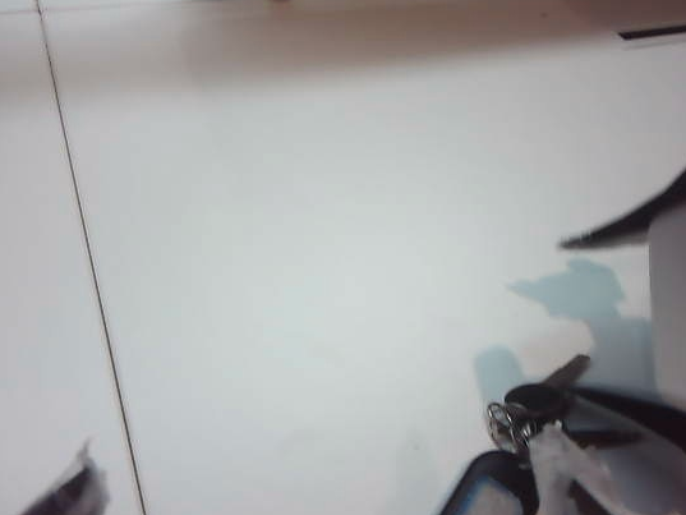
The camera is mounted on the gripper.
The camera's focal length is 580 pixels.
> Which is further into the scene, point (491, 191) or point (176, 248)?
Point (491, 191).
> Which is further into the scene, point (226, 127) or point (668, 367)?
Point (226, 127).
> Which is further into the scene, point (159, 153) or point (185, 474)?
Point (159, 153).
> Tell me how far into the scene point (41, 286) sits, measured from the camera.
About 0.318 m.
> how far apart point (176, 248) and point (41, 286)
About 0.071 m.
